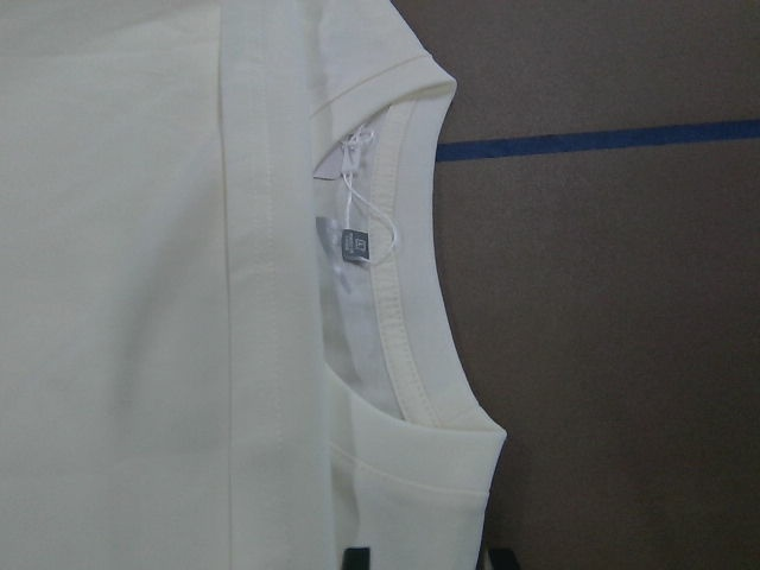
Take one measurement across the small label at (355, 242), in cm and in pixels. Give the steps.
True size: about 1.4 cm
Opposite edges: (355, 230), (355, 260)
Size in pixels = 260 - 230 = 30 px
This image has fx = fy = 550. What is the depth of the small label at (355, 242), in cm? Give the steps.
Depth = focal length * true size / size in pixels = 550 * 1.4 / 30 = 25.7 cm
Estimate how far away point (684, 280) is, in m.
0.226
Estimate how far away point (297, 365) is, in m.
0.219
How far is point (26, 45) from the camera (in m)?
0.300
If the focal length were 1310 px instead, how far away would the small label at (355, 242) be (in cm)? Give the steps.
Depth = focal length * true size / size in pixels = 1310 * 1.4 / 30 = 61.1 cm
